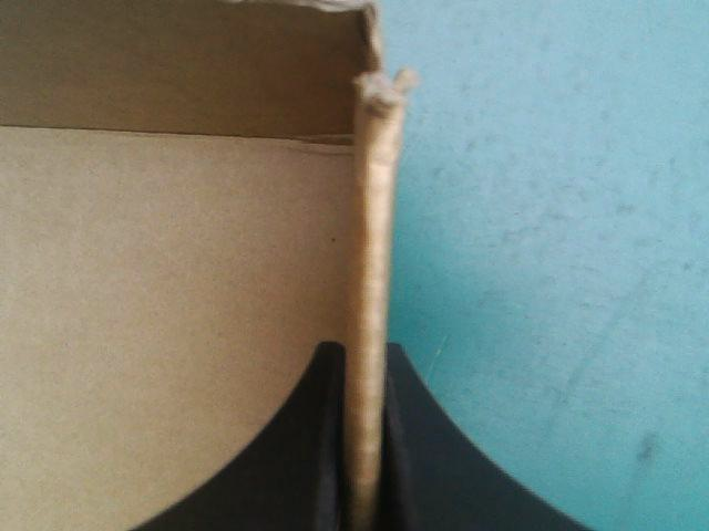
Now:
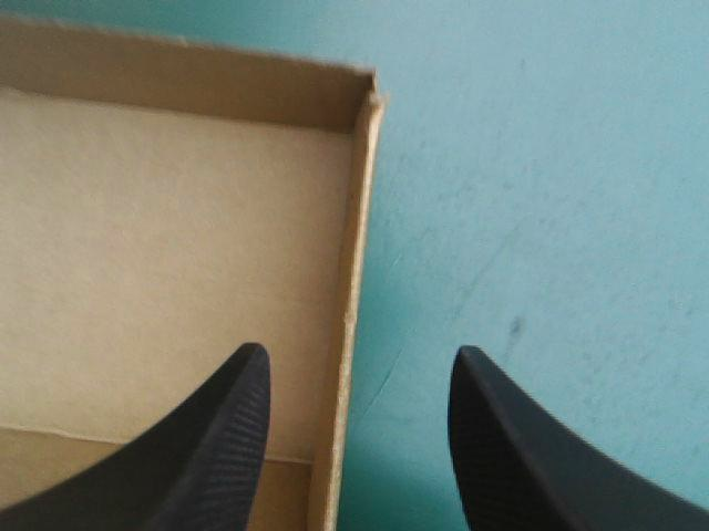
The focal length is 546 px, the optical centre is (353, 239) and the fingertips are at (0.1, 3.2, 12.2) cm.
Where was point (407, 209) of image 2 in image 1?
[450, 261]
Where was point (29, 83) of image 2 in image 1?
out of view
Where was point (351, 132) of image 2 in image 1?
[347, 141]
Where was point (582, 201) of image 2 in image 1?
out of view
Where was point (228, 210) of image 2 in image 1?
[157, 285]
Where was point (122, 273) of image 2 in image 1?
[6, 401]
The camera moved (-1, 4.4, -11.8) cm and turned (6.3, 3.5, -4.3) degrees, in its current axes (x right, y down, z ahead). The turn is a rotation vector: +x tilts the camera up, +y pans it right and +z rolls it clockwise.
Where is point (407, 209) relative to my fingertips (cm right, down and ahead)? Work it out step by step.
In image 1: (450, 261)
Lens distortion: small
Corrected for the turn = (450, 261) rotated by (-6.3, -3.5, 4.3) degrees = (413, 327)
Parallax in y = 327 - 209 = 118 px
Pixels from centre = 327 - 239 = 88 px
Depth = (focal length * move down - pixels from centre * move ahead) / parallax = (546 * 4.4 - 88 * (-11.8)) / 118 = (2402.4 - (-1038.4)) / 118 = 3440.8 / 118 = 29.2 cm
Right of the camera = (x - centre x) * depth / focal length = (407 - 353) * 29.2 / 546 = 2.9 cm
Down from the camera = (y - centre y) * depth / focal length = (209 - 239) * 29.2 / 546 = -1.6 cm
From the fingertips = (right, down, depth) - fingertips = (2.9, -1.6, 29.2) - (0.1, 3.2, 12.2) = (2.8, -4.8, 17.0) cm
Is that point where the fingertips would close? no
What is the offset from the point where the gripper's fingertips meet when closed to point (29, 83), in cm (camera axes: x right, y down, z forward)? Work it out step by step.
In image 1: out of view, so can't triangulate
Estimated depth: about 27.0 cm
Right of the camera: about -15.8 cm
Down from the camera: about -7.6 cm
From the fingertips = (right, down, depth) - fingertips = (-15.8, -7.6, 27.0) - (0.1, 3.2, 12.2) = (-15.9, -10.8, 14.8) cm
Is that point where the fingertips would close? no
